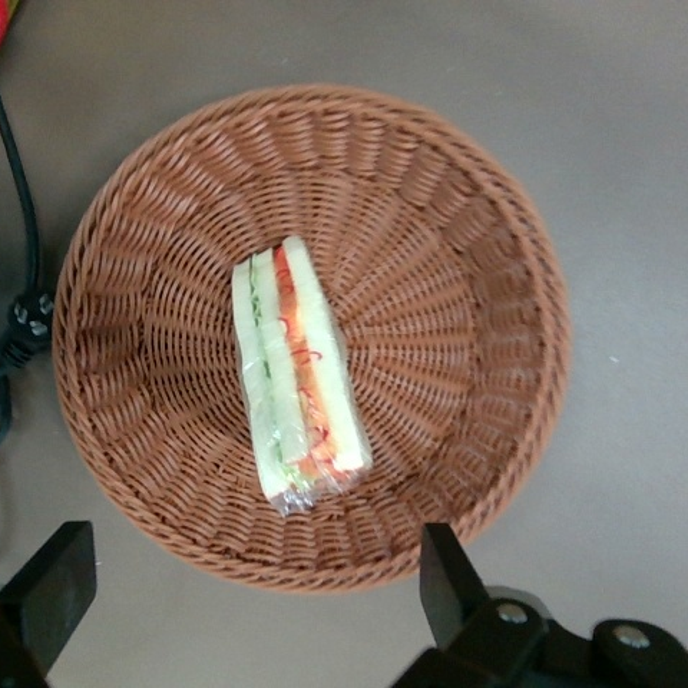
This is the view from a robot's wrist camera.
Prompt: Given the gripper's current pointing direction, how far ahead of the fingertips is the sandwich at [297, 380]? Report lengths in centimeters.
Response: Still 11.4 cm.

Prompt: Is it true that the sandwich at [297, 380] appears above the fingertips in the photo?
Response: Yes.

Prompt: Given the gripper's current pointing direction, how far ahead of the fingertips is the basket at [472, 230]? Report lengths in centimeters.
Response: Still 17.9 cm.

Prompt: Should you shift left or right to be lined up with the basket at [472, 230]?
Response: Confirmed: right.

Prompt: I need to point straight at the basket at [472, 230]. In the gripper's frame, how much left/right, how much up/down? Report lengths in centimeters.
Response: It's 11.2 cm to the right and 9.5 cm up in the gripper's frame.

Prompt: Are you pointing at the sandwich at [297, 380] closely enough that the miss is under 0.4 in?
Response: no

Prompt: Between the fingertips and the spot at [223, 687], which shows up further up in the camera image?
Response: In the camera image, the fingertips appear further up.

